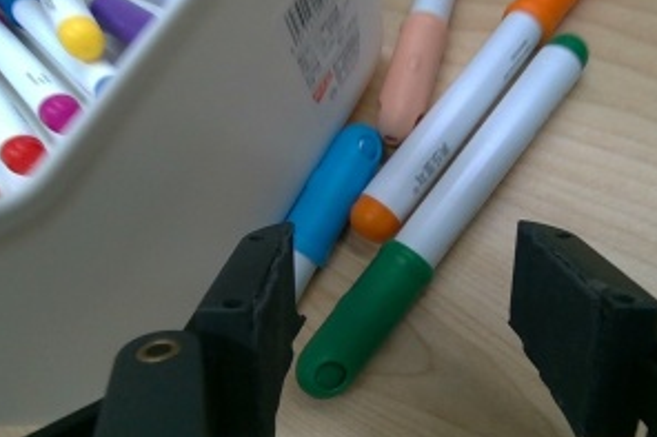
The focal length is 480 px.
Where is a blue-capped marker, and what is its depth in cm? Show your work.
Location: (345, 169)
Endpoints: (300, 193), (346, 218)
Apparent span = sqrt((346 - 300)^2 + (218 - 193)^2) = 52 px
Real span: about 1.6 cm
Distance from the camera = focal length * real span / apparent span = 480 * 1.6 / 52 = 14.8 cm
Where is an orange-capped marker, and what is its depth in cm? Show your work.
Location: (400, 185)
Endpoints: (457, 78), (491, 104)
Apparent span = sqrt((491 - 457)^2 + (104 - 78)^2) = 43 px
Real span: about 1.3 cm
Distance from the camera = focal length * real span / apparent span = 480 * 1.3 / 43 = 14.5 cm
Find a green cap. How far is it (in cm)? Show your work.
Location: (371, 307)
Endpoints: (306, 392), (414, 254)
Apparent span = sqrt((414 - 306)^2 + (392 - 254)^2) = 175 px
Real span: about 4.7 cm
Distance from the camera = focal length * real span / apparent span = 480 * 4.7 / 175 = 12.9 cm
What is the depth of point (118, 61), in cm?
18.9
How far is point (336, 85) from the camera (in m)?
0.14
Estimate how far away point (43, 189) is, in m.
0.08
